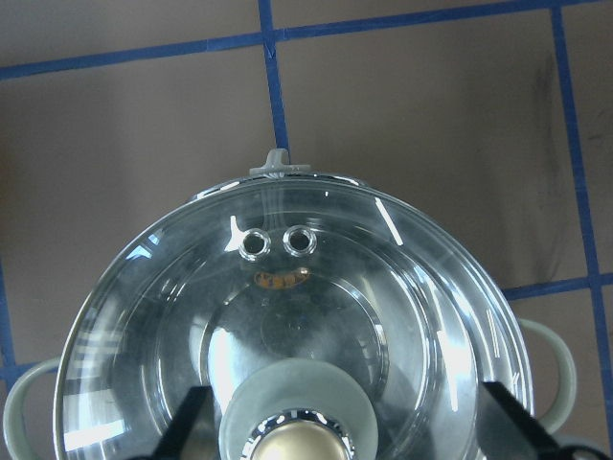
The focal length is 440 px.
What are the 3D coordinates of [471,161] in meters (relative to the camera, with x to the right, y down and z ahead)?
(0.132, -0.054, 0.368)

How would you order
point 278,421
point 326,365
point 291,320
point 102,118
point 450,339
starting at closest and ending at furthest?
point 278,421 → point 326,365 → point 450,339 → point 291,320 → point 102,118

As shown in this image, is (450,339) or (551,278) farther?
(551,278)

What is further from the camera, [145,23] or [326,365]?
[145,23]

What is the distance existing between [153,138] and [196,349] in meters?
0.179

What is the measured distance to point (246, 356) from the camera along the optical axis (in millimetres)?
275

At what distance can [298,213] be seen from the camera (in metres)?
0.246

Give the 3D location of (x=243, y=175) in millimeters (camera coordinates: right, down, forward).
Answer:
(-56, -42, 361)

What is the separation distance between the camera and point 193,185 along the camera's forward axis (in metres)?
0.358

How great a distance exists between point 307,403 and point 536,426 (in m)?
0.090

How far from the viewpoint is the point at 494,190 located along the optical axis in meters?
0.369

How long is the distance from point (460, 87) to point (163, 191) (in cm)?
25.8

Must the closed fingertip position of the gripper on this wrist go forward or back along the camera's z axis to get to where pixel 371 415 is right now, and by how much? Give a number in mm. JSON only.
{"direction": "forward", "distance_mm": 35}

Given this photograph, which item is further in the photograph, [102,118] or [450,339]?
[102,118]

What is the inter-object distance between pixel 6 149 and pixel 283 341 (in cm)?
27.4

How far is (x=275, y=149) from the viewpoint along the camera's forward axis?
1.174 feet

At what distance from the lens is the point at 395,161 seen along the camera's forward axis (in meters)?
0.365

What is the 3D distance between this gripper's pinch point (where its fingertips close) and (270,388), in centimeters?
4.1

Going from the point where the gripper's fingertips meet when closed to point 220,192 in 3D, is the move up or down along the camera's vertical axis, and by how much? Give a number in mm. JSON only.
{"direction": "up", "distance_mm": 78}

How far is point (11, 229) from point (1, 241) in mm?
13

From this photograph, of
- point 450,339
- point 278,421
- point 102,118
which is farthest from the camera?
point 102,118

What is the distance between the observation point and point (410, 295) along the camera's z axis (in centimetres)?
25.9

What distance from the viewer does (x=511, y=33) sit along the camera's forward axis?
37.0 cm

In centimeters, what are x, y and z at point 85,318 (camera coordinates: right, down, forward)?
(-11.5, 4.6, 22.4)

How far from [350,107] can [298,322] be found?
7.28 inches

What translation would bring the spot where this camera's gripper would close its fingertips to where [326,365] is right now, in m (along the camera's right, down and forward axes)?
(-0.005, 0.002, 0.037)

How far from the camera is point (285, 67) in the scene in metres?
0.362
